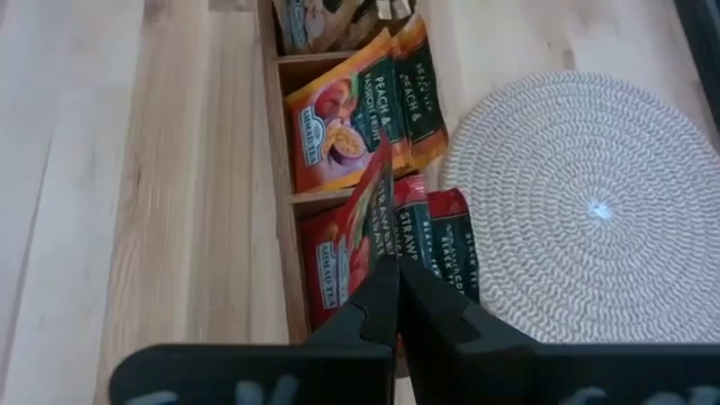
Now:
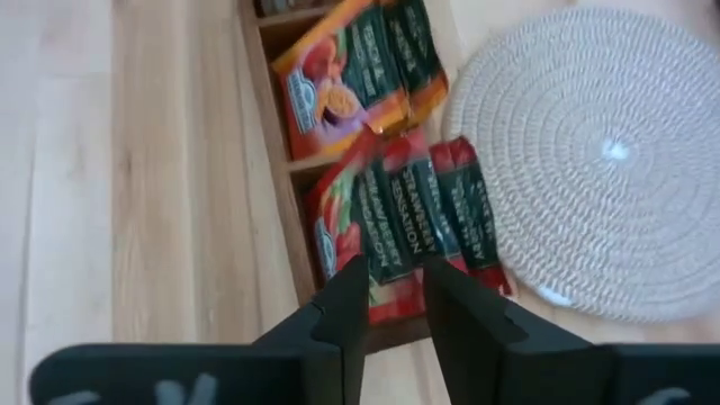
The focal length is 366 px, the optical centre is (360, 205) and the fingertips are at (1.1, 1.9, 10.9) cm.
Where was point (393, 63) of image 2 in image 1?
[399, 113]
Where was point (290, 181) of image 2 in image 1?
[292, 212]
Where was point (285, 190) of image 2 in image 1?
[286, 219]
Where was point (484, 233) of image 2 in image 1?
[468, 282]
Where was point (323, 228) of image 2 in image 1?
[330, 251]
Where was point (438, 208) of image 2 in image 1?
[429, 252]
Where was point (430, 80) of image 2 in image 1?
[432, 132]
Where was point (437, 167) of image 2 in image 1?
[432, 212]
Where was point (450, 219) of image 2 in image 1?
[439, 264]
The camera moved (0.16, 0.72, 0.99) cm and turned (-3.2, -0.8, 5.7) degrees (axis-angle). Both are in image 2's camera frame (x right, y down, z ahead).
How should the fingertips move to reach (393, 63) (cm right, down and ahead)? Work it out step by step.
Same point in image 1: (399, 113)
Lens distortion: small
Without the rotation = (399, 113) rotated by (3.2, 0.8, -5.7) degrees = (394, 87)
Parallax in y = 87 - 63 = 24 px
Pixels from centre = 87 - 205 = -118 px
Depth = (focal length * move down - pixels from centre * move ahead) / parallax = (366 * 0.72 - (-118) * 0.99) / 24 = (263.52 - (-116.82)) / 24 = 380.34 / 24 = 15.8 cm
Right of the camera = (x - centre x) * depth / focal length = (393 - 360) * 15.8 / 366 = 1.4 cm
Down from the camera = (y - centre y) * depth / focal length = (63 - 205) * 15.8 / 366 = -6.1 cm
From the fingertips = (right, down, depth) - fingertips = (1.4, -6.1, 15.8) - (1.1, 1.9, 10.9) = (0.3, -8.0, 4.9) cm
Is that point where the fingertips would close? no
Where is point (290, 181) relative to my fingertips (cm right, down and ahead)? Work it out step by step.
Same point in image 1: (292, 212)
Lens distortion: small
Without the rotation = (292, 212) rotated by (3.2, 0.8, -5.7) degrees = (297, 198)
Parallax in y = 198 - 181 = 17 px
Pixels from centre = 198 - 205 = -7 px
Depth = (focal length * move down - pixels from centre * move ahead) / parallax = (366 * 0.72 - (-7) * 0.99) / 17 = (263.52 - (-6.93)) / 17 = 270.45 / 17 = 15.9 cm
Right of the camera = (x - centre x) * depth / focal length = (290 - 360) * 15.9 / 366 = -3.0 cm
Down from the camera = (y - centre y) * depth / focal length = (181 - 205) * 15.9 / 366 = -1.0 cm
From the fingertips = (right, down, depth) - fingertips = (-3.0, -1.0, 15.9) - (1.1, 1.9, 10.9) = (-4.1, -2.9, 5.0) cm
Is that point where the fingertips would close? no
